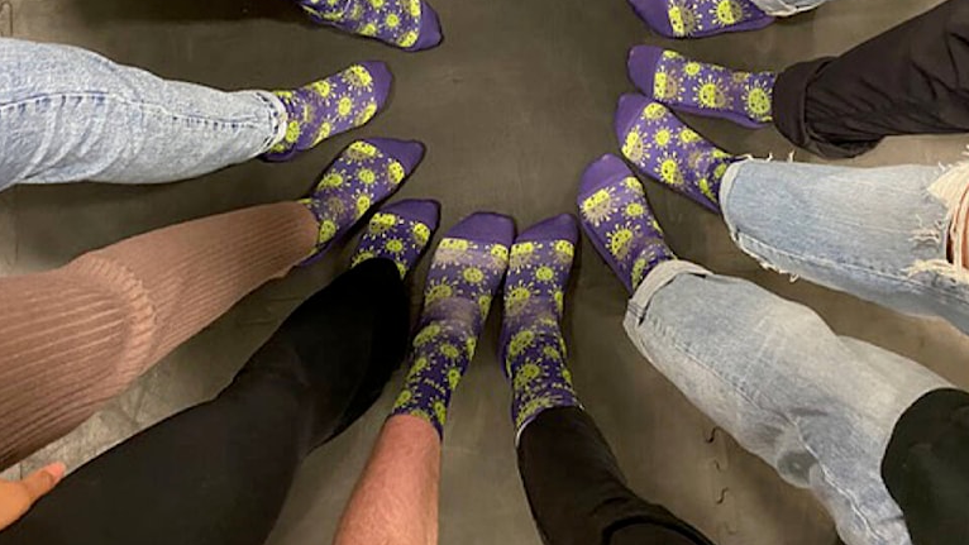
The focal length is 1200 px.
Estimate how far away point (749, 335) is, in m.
1.174
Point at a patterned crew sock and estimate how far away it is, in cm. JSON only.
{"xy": [454, 314], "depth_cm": 149.6}
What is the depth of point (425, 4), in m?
1.576
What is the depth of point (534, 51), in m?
1.572
